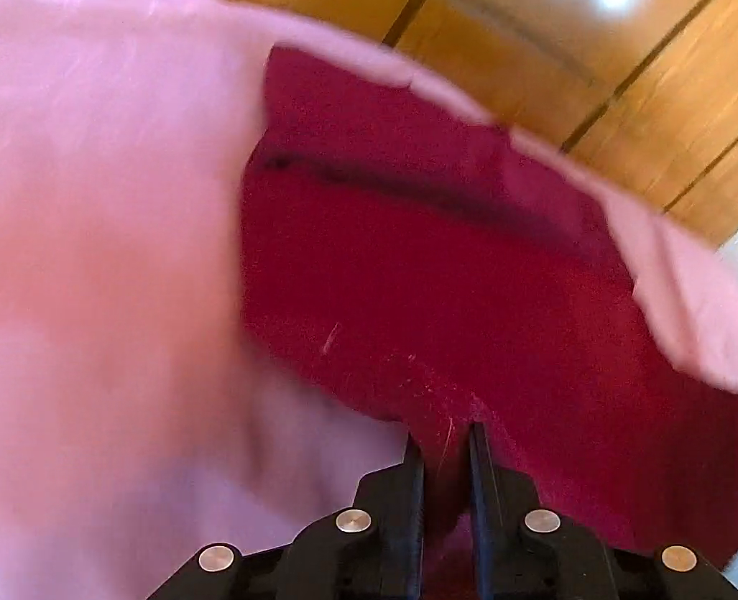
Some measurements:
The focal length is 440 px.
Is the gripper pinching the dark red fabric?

Yes, the dark red fabric is held between the gripper's jaws.

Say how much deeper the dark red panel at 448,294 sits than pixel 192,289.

The depth of the dark red panel at 448,294 exceeds that of pixel 192,289 by 6.6 centimetres.

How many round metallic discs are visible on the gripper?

There are four round metallic discs on the gripper.

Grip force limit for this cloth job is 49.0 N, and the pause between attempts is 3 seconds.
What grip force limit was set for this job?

49.0 N

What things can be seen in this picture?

There is a dark red cloth, a pink cloth, a brown wood-like surface with dark lines, and a black gripper.

